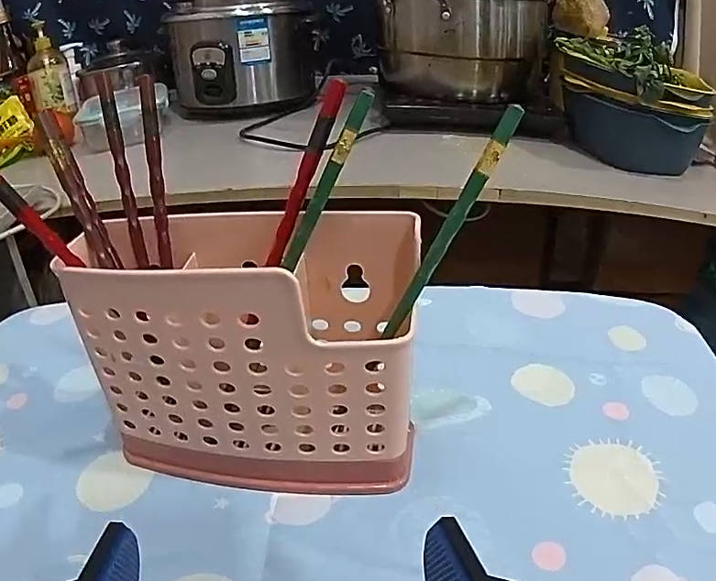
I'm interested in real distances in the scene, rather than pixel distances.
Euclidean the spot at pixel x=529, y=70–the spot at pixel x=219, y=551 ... 79cm
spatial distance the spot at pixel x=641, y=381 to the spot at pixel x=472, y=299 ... 16cm
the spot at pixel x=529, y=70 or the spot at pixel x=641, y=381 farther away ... the spot at pixel x=529, y=70
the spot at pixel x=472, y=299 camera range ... 49cm
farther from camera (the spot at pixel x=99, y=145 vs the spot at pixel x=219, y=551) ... the spot at pixel x=99, y=145
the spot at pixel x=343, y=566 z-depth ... 27cm
